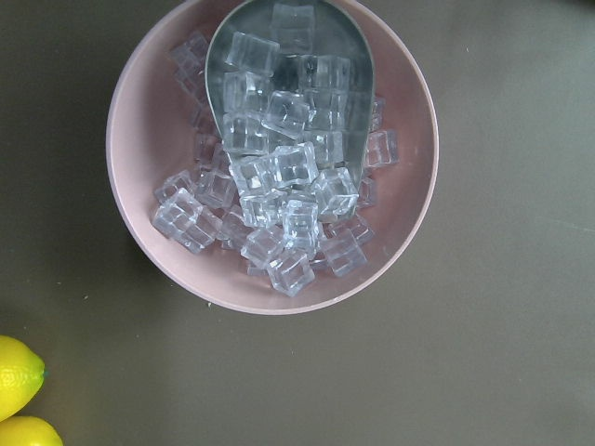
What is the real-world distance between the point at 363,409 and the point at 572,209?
263 mm

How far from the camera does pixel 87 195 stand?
33.9cm

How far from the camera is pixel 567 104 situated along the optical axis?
1.237 feet

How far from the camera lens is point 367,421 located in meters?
0.395

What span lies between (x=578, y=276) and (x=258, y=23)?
1.192 ft

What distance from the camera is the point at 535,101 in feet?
1.224

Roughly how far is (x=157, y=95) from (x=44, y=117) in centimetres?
11.4

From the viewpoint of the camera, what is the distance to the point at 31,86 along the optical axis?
0.323 meters

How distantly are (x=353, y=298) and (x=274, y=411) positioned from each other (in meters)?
0.123

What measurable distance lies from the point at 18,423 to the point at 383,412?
0.999 feet

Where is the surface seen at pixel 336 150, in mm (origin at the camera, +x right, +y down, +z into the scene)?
(24, -45, 272)

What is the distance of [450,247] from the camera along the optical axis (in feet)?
1.253

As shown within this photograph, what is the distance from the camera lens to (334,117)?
0.268m

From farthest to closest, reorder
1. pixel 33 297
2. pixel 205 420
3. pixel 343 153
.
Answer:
pixel 205 420 > pixel 33 297 > pixel 343 153

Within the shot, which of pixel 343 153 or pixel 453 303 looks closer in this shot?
pixel 343 153

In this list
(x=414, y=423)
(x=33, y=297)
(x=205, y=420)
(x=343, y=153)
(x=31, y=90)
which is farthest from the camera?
(x=414, y=423)

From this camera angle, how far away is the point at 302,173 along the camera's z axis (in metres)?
0.266

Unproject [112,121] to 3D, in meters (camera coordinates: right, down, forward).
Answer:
(-0.105, -0.057, 0.242)

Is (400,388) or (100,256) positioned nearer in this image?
(100,256)

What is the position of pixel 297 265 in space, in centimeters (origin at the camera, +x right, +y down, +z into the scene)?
(-0.1, 3.0, 29.1)

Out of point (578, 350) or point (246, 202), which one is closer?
point (246, 202)

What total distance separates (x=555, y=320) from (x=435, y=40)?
0.917 feet

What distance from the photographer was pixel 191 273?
0.916 ft
